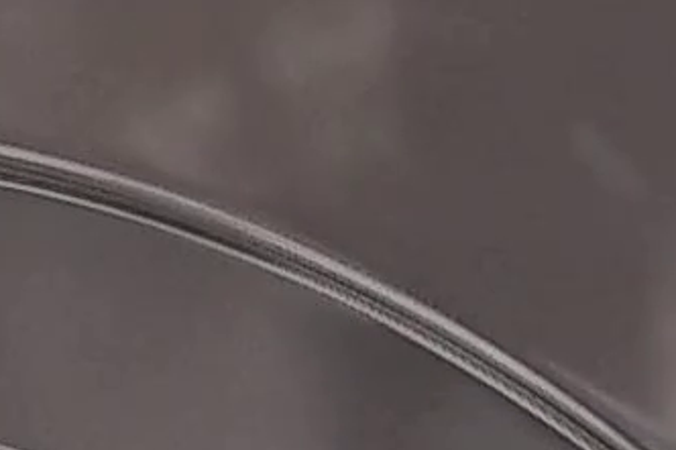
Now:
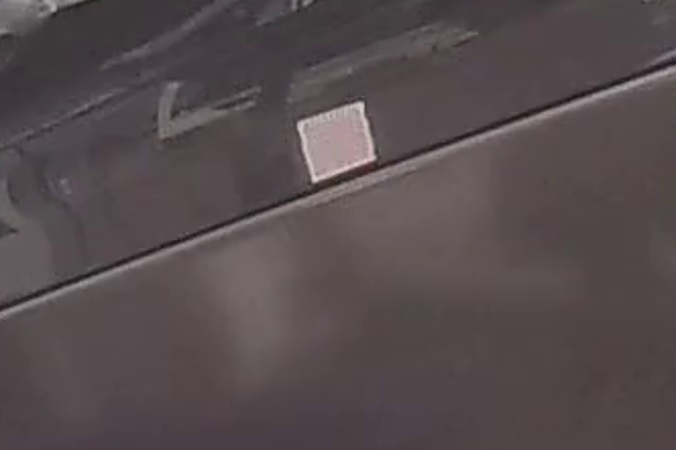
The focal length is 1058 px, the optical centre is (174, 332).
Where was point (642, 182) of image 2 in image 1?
out of view
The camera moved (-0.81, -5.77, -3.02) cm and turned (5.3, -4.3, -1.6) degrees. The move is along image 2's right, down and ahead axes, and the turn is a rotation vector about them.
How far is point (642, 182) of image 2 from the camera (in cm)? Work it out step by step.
Match in image 1: out of view, so can't triangulate
Depth ≈ 13.8 cm
